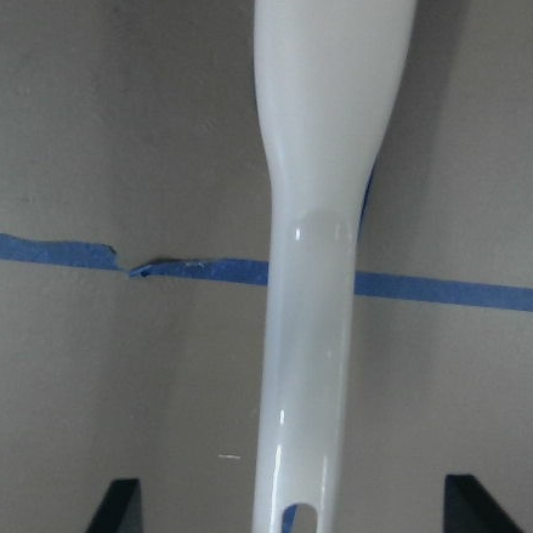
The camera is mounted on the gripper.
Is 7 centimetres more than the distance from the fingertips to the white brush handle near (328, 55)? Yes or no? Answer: no
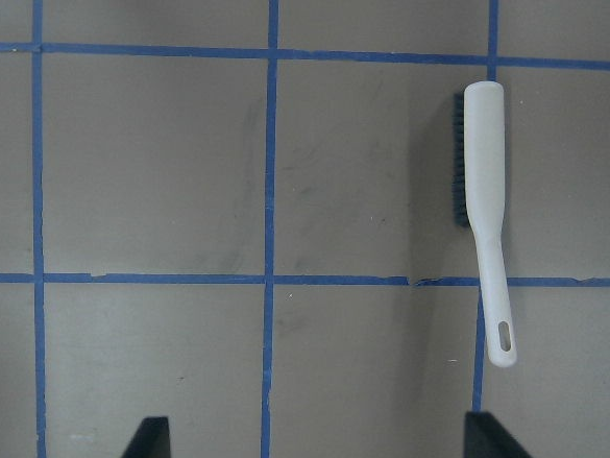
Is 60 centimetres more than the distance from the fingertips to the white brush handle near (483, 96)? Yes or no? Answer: yes
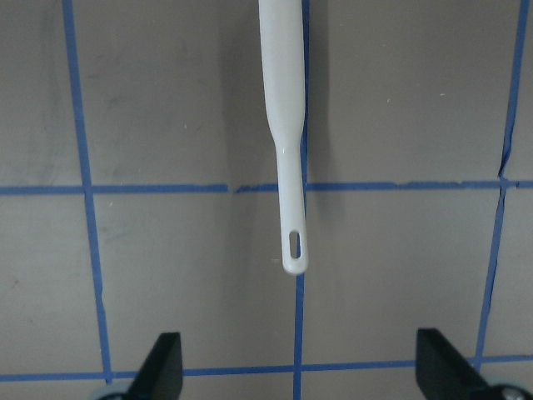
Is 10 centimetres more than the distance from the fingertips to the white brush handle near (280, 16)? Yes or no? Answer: no
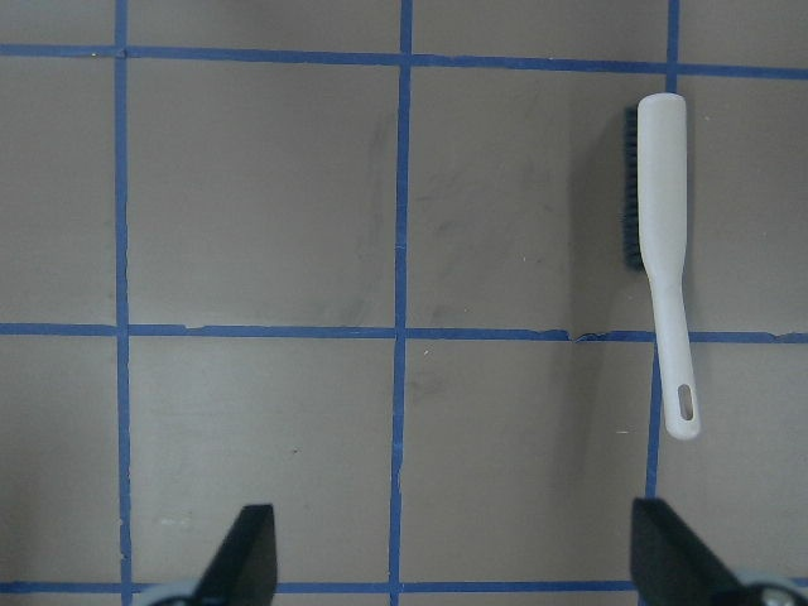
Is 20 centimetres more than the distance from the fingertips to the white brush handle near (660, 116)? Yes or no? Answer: no
